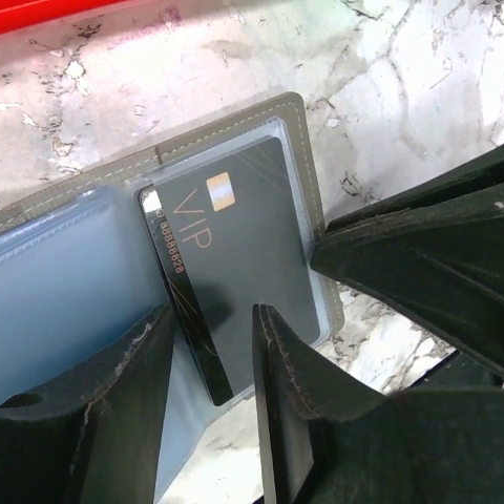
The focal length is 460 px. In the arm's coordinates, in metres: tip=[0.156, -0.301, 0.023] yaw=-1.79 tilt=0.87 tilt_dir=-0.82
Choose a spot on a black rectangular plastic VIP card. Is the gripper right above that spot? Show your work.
Black rectangular plastic VIP card: at (219, 210)
Where the gripper would land: (195, 306)
Offset right in the image ≈ 0.009 m
Offset up in the image ≈ 0.033 m
Image right, in the arm's axes = (cos(yaw), sin(yaw)) = (cos(-1.79), sin(-1.79)) = (-0.217, -0.976)
Image up, in the arm's axes = (-sin(yaw), cos(yaw)) = (0.976, -0.217)
Move = offset right × image right + offset up × image up = 0.009 × (-0.217, -0.976) + 0.033 × (0.976, -0.217) = (0.030, -0.016) m
New position = tip + move = (0.156, -0.301) + (0.030, -0.016) = (0.186, -0.317) m
Distance to move = √(0.030² + (-0.016)²) = 0.034 m
Lined up (within 0.02 m)? 0.034 ≥ 0.02, so no
